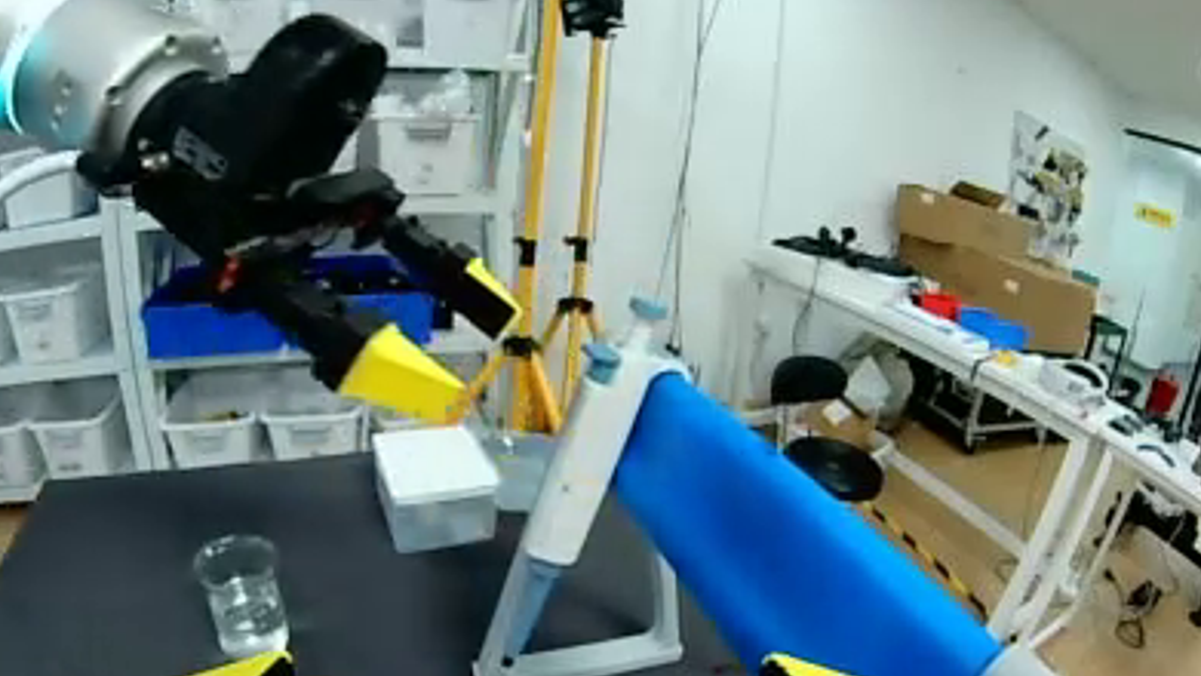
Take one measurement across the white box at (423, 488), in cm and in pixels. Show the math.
True size ≈ 11.3 cm
Endpoints: (379, 496), (497, 476)
Apparent size = √((497 − 379)² + (496 − 476)²) = 120 px
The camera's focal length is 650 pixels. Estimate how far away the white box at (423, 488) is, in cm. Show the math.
Depth = focal length × true size / apparent size = 650 × 11.3 / 120 = 61.2 cm
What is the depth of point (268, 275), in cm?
21.4
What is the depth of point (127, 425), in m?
1.867
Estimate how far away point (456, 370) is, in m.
2.354
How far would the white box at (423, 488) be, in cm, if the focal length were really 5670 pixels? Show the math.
Depth = focal length × true size / apparent size = 5670 × 11.3 / 120 = 533.9 cm
